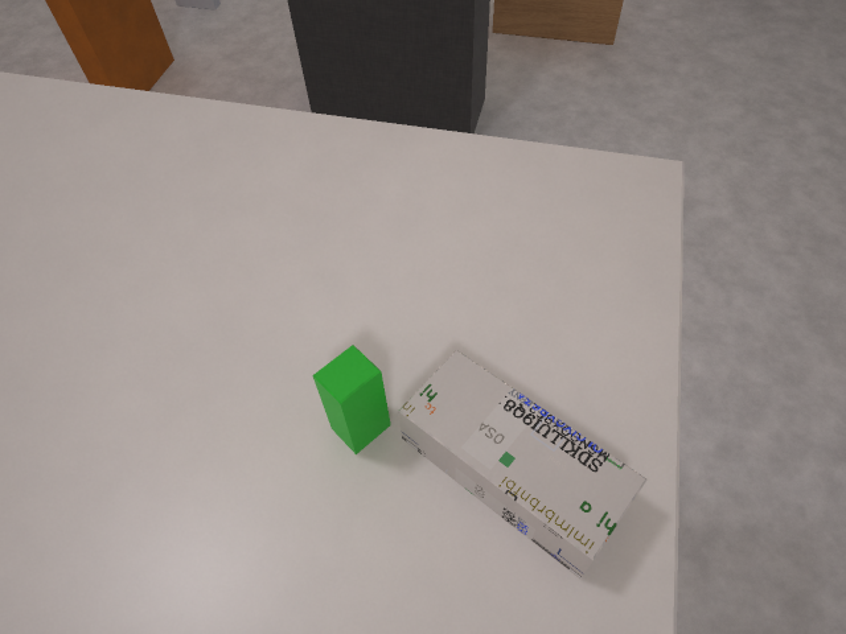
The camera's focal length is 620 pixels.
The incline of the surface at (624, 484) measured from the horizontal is 0°.
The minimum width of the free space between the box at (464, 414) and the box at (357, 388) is 0.010 metres.
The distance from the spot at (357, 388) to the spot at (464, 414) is 0.053 metres.
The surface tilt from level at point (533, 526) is 90°.
